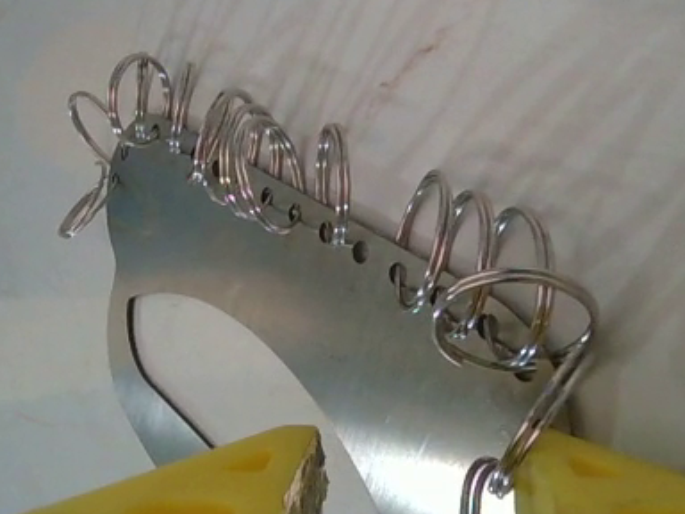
(1) How far does the camera sit from point (88, 90)? Use centimetres. No need to be exact. Number only.
Solution: 22
(2) Which one's further back, point (252, 81) or point (364, 323)?
Solution: point (252, 81)
(3) Depth check: is point (534, 165) in front of point (616, 473) from the camera's point of view?
Solution: No
(4) please estimate depth for point (628, 99)
Use centimetres. No need to be exact. Number only.
Solution: 9
(5) Camera distance of point (113, 77)? Use centimetres. No need to be exact. Number only.
Solution: 20
(6) How far is point (88, 90) located from point (252, 81)? Use centimetres. No need to be exact. Number only.
Solution: 9
